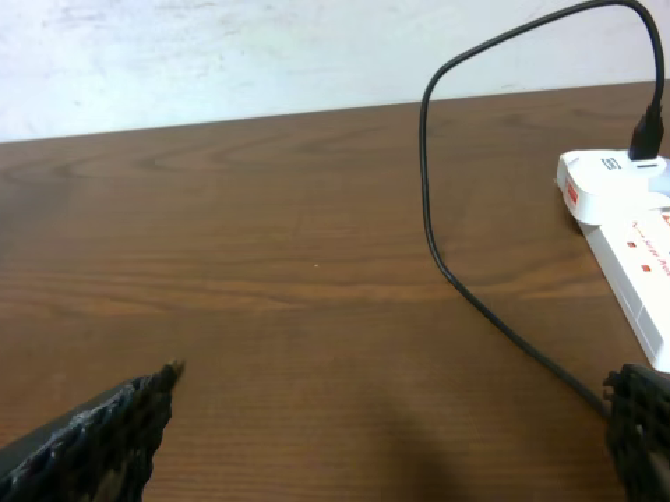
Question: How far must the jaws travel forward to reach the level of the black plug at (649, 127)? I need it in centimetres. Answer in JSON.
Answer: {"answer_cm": 22.2}

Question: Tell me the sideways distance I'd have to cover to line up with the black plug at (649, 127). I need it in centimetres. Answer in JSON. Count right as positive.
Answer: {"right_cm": 17.4}

